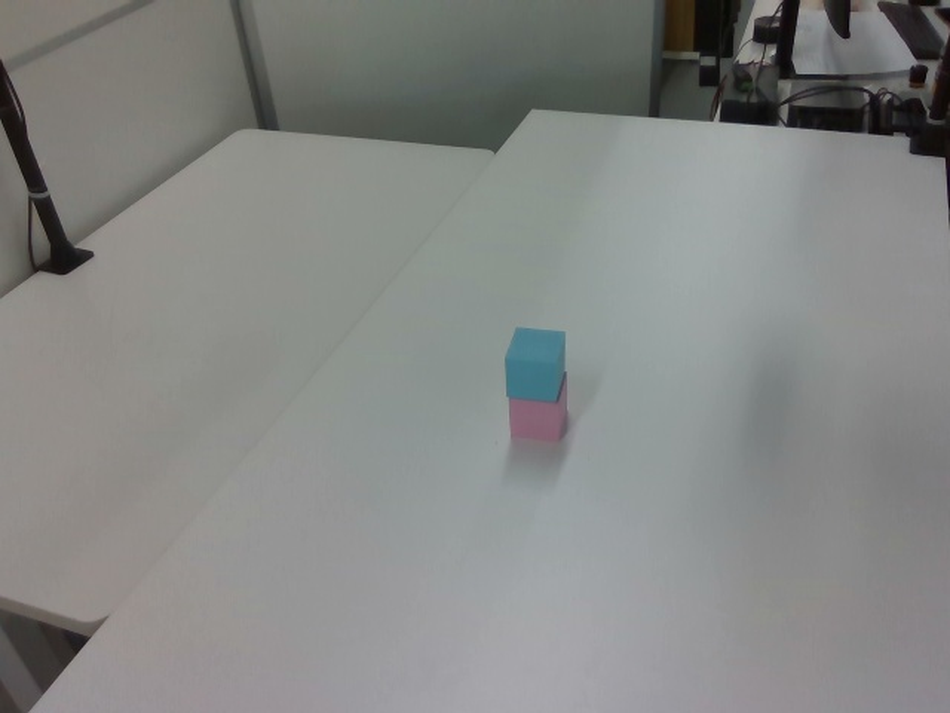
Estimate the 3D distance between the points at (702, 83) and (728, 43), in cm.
9.9
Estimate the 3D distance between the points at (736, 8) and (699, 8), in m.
0.10
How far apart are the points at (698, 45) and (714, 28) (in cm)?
2.4
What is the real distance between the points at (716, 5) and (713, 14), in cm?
0.9
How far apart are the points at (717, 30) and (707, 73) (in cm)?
5.5
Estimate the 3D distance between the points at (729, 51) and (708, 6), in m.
0.14
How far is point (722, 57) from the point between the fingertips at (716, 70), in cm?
4.4
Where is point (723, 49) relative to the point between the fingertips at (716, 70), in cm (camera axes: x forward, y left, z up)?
2.6, -1.6, 3.3
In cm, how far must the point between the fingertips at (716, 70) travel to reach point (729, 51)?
4.5
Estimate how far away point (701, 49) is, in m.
0.96
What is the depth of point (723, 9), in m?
0.97
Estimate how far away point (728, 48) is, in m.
1.07
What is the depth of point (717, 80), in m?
1.00
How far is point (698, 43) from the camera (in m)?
0.96
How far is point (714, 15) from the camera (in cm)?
94.0
